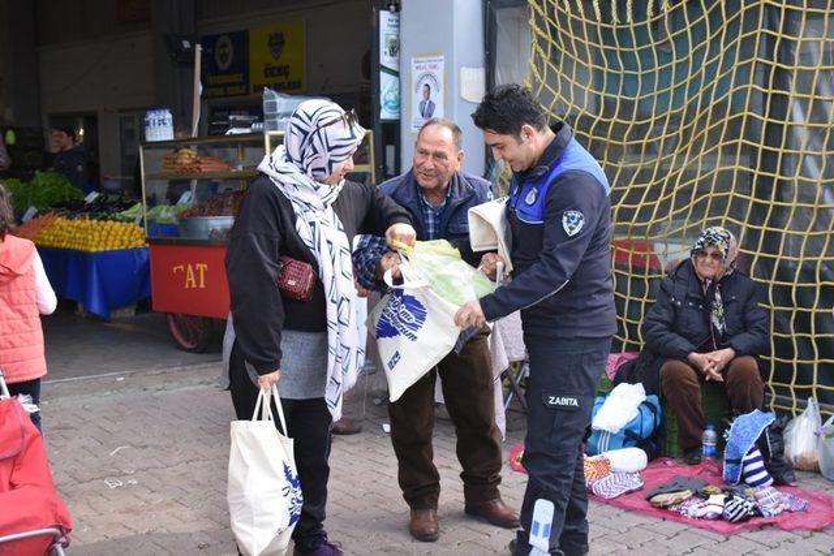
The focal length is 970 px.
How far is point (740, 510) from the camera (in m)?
4.328
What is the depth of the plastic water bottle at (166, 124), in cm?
823.4
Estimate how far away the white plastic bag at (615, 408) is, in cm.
511.7
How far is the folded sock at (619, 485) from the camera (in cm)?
470.7
